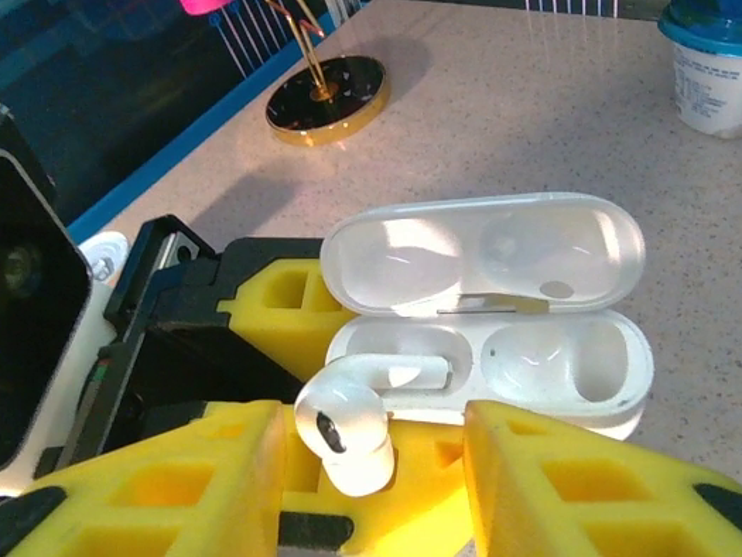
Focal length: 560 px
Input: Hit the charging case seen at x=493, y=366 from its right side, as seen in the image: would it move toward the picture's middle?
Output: Yes
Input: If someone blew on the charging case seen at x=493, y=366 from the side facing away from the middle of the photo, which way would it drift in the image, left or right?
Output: Left
